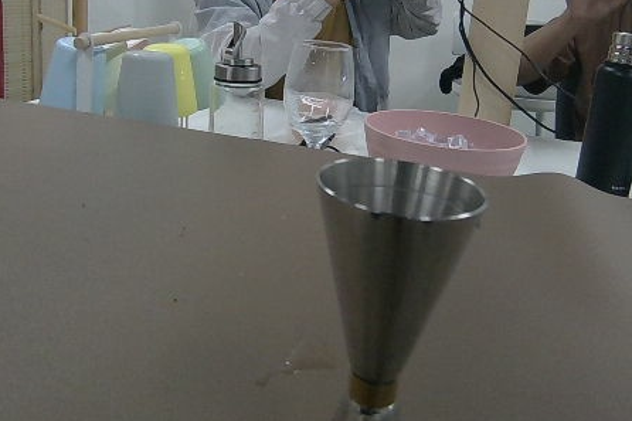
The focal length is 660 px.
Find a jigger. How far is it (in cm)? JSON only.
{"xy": [401, 219], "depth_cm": 16.1}
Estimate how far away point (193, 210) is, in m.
0.459
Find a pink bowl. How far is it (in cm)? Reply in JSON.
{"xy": [495, 158], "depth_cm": 72.3}
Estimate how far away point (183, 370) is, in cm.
28.3
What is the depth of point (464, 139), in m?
0.864
